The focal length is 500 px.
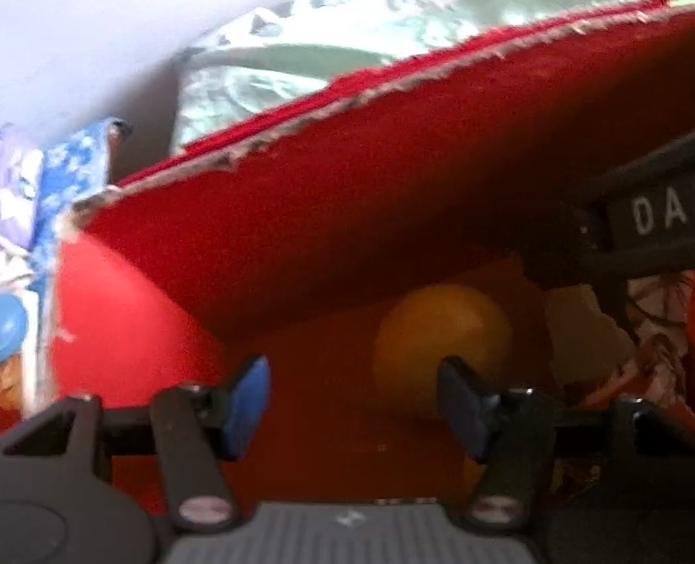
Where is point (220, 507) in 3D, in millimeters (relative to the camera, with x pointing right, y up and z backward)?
(-18, -32, -63)

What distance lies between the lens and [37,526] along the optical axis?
0.052 metres

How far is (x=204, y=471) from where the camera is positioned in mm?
72

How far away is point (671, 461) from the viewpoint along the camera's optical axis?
6.5cm

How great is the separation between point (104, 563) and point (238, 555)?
1.7 cm

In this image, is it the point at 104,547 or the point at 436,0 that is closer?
the point at 104,547

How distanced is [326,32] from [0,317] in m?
0.443

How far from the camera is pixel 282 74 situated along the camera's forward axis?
0.474m

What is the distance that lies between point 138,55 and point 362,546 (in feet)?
2.086

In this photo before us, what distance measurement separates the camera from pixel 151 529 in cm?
5.6

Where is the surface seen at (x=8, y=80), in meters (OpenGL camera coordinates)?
(-0.465, 0.263, -0.517)

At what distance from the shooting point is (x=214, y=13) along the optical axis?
514 mm

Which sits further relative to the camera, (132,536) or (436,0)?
(436,0)

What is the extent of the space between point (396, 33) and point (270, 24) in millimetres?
164

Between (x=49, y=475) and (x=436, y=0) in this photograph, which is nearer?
(x=49, y=475)

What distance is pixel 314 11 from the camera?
0.518m

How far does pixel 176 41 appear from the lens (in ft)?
1.757

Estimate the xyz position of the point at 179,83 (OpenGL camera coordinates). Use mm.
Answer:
(-221, 256, -585)

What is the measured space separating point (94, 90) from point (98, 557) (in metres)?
0.667

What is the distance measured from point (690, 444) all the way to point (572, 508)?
0.099 feet

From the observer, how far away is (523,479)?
0.068 metres
